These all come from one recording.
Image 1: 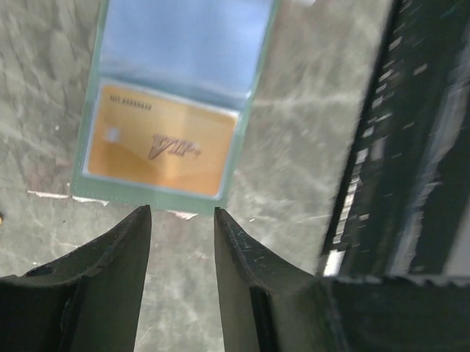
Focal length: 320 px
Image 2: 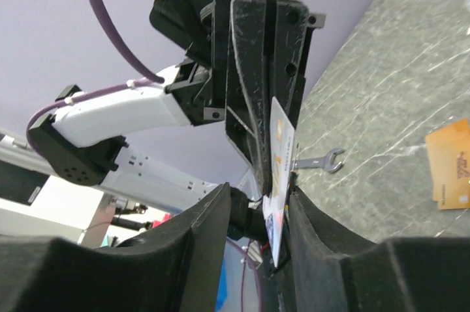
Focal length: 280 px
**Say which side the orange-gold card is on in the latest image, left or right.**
right

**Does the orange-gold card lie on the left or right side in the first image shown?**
left

